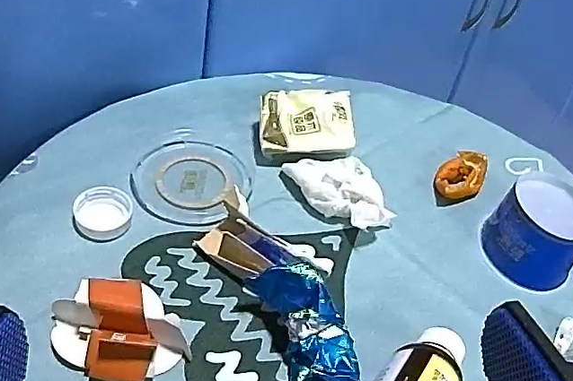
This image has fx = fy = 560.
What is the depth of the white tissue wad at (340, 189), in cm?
40.7
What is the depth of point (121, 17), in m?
0.438
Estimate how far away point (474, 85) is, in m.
0.741
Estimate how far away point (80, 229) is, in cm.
35.1
